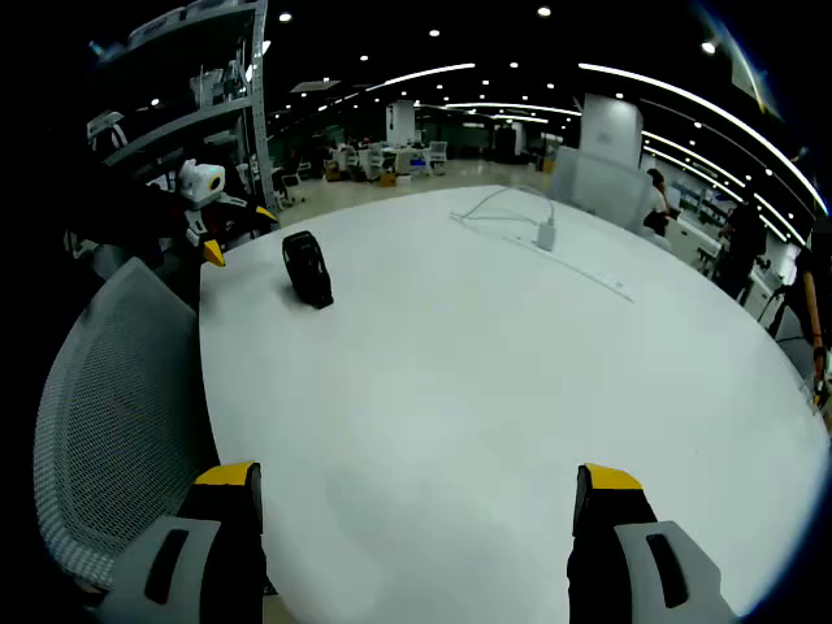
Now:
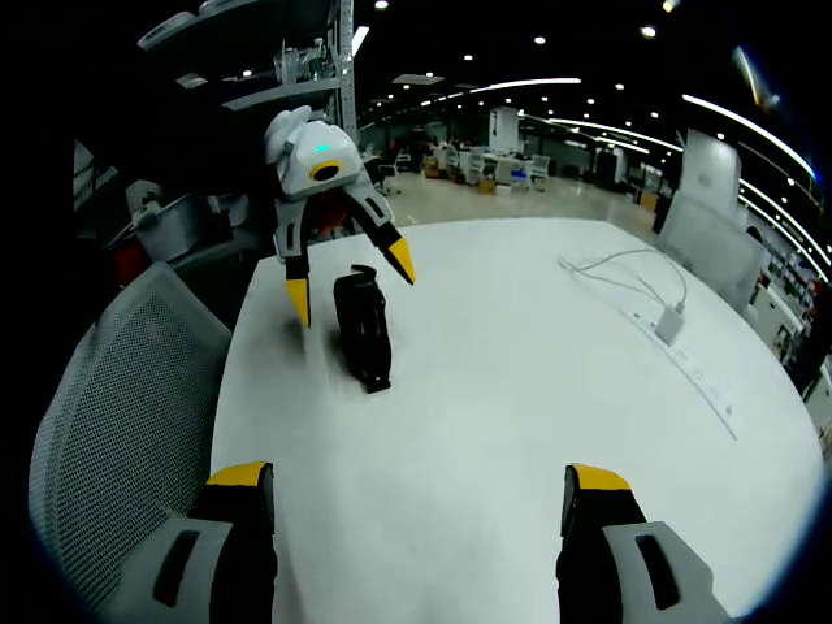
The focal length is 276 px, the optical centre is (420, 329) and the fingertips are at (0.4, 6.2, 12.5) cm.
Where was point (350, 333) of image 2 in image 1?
[300, 269]
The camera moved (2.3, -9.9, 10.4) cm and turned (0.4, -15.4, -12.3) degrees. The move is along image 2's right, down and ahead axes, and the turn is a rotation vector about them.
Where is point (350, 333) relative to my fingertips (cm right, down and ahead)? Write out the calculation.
Match in image 1: (300, 269)
Lens distortion: too large to triangulate
Estimated depth ~ 25.9 cm
Right of the camera = (x - centre x) * depth / focal length = (350 - 420) * 25.9 / 276 = -6.6 cm
Down from the camera = (y - centre y) * depth / focal length = (333 - 329) * 25.9 / 276 = 0.4 cm
Offset = (right, down, depth) - fingertips = (-6.6, 0.4, 25.9) - (0.4, 6.2, 12.5) = (-7.0, -5.8, 13.4) cm
Would the fingertips close on that exact spot? no
